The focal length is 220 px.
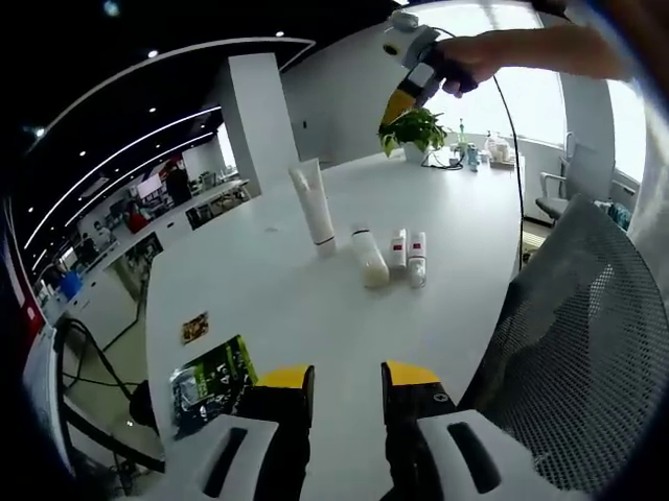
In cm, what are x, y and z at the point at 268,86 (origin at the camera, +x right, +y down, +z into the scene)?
(-100.6, -233.2, 207.4)

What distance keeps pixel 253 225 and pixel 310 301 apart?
477 millimetres

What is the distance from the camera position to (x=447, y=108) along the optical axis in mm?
1813

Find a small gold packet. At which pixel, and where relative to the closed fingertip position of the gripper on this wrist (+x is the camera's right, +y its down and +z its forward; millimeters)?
(194,327), offset (-272, 67, 201)

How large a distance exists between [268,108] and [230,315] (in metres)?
2.933

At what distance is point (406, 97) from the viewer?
0.197 meters

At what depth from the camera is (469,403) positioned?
0.158 meters

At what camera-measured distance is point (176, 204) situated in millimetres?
3218

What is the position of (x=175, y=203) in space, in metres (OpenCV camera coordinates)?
(-3.249, -1.158, 3.199)

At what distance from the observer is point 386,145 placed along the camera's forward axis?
1129 millimetres

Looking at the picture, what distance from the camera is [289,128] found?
2554 mm

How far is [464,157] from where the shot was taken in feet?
3.138

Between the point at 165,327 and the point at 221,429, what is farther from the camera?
the point at 165,327

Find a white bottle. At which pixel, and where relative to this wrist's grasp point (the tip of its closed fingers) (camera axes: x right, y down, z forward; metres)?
(368,261), offset (0.038, -0.053, 0.204)

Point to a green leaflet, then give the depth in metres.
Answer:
(204,378), 0.229 metres

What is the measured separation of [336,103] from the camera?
2.626m

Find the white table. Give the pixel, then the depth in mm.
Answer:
(282, 303), 342 mm

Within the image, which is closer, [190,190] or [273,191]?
[273,191]

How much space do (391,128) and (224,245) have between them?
998 mm

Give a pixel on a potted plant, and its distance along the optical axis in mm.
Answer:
(415, 126), 939 mm

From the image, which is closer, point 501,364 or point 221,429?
point 221,429

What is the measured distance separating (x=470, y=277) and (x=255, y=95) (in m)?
3.055

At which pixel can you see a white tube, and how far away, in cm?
[313,204], 37.7 cm
